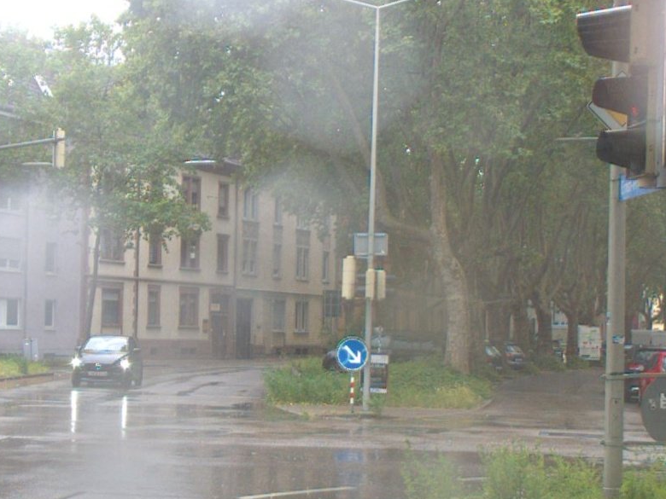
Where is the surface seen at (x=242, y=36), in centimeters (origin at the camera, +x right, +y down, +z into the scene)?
(-232, -519, 3539)

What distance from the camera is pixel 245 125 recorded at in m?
45.3

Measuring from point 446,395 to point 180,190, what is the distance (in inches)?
1429

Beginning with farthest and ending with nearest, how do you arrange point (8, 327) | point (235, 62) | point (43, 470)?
1. point (8, 327)
2. point (235, 62)
3. point (43, 470)

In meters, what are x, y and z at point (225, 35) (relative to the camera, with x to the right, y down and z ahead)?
(-2.70, -5.10, 34.72)

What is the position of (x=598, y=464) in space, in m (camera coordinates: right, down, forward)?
(2.26, 1.76, 12.01)

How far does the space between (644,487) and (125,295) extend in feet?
214

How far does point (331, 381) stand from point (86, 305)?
1633 inches

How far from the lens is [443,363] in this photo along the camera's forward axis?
36910 mm

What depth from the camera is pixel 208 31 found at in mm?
34146

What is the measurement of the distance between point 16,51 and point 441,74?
2451 centimetres

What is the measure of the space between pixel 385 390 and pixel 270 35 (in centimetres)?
869

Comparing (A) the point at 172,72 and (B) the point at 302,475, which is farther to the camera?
(A) the point at 172,72

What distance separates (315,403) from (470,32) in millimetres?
11230

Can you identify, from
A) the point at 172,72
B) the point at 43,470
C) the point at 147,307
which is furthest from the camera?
the point at 147,307

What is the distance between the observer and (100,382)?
128 ft

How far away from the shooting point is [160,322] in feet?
259

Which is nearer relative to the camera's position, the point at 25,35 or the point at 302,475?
the point at 302,475

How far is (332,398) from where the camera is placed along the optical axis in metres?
32.4

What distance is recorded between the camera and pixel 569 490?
395 inches

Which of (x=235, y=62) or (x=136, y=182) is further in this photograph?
(x=136, y=182)

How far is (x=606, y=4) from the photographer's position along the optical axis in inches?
292

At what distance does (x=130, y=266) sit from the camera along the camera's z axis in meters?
75.9
